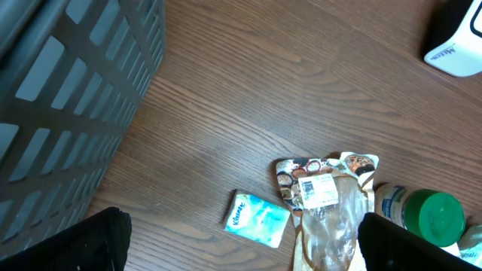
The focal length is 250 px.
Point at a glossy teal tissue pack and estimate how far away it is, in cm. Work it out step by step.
Pixel: (257, 218)
Edge pixels: (229, 209), (283, 228)
Size in the image = sqrt((283 - 229)**2 + (228 - 209)**2) = 57 px
Actual size ~ 7.5 cm
Depth = focal length * actual size / size in the image = 250 * 7.5 / 57 = 32.9 cm
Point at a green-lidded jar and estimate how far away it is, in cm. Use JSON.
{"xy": [424, 210], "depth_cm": 28.9}
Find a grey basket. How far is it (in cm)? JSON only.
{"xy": [83, 45], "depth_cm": 11.8}
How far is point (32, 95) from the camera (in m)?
0.097
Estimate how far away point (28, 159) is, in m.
0.115
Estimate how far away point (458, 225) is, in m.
0.295
